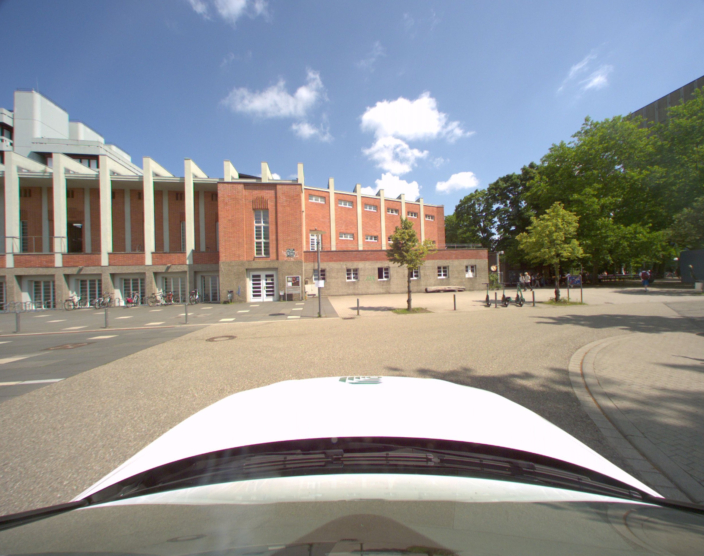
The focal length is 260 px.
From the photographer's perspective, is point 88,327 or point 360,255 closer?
point 88,327

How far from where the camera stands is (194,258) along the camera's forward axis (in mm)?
21030

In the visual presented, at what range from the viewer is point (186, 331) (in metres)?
9.29

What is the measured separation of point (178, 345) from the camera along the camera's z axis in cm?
682

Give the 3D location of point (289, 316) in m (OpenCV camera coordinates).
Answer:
(-3.19, 1.86, 12.37)

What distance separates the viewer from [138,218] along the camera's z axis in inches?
893

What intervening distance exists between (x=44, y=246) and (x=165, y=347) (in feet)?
85.2

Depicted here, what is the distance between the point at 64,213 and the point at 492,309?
30.2m

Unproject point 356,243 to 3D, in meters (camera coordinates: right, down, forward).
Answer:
(-0.08, -3.38, 27.77)

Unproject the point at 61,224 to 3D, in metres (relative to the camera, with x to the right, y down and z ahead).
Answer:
(-22.02, -3.84, 19.60)

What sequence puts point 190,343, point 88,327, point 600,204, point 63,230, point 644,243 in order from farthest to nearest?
point 600,204 → point 644,243 → point 63,230 → point 88,327 → point 190,343

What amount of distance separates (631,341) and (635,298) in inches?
612

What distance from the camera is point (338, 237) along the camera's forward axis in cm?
2654

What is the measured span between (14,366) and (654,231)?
37021mm

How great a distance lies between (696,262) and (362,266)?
1044 inches

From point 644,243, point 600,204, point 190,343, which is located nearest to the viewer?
point 190,343

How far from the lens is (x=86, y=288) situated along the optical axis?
2152 cm

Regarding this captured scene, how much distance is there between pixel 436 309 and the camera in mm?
13494

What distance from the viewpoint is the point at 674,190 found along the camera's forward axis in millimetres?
24920

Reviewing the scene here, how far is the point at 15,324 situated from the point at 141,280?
8952mm

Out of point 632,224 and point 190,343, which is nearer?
point 190,343

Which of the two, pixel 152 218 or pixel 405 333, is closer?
pixel 405 333

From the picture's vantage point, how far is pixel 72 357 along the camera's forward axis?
5864mm
